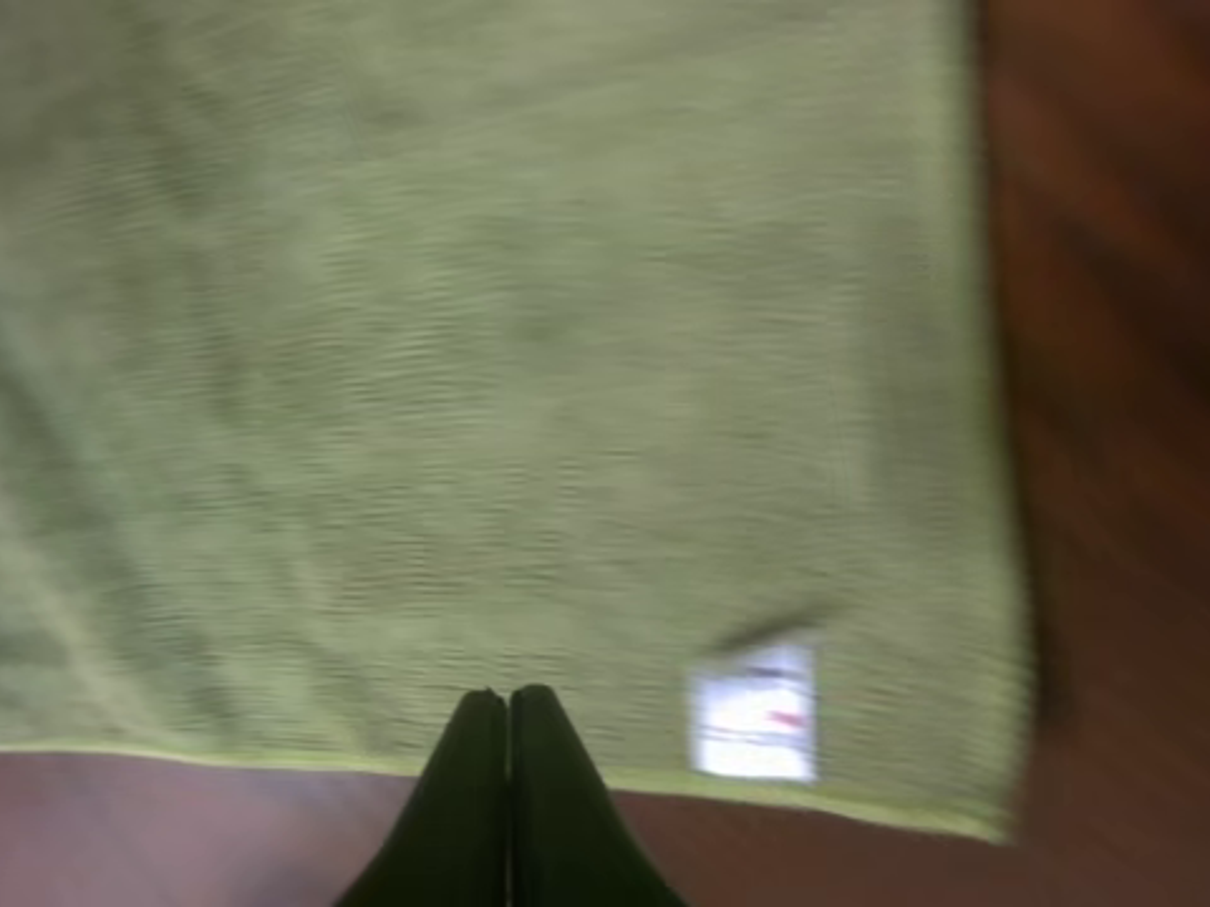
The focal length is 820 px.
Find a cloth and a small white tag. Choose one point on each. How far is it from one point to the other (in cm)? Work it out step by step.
Cloth: pixel (384, 343), depth: about 17.8 cm
Small white tag: pixel (752, 734), depth: about 17.2 cm
Difference across the image: about 11.4 cm
Depth difference = 17.8 - 17.2 = 0.6 cm
Distance = sqrt(difference across the image^2 + depth difference^2) = sqrt(11.4^2 + 0.6^2) = 11.4 cm
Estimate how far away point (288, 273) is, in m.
0.182
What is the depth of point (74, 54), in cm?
18.6
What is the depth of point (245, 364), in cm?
19.2
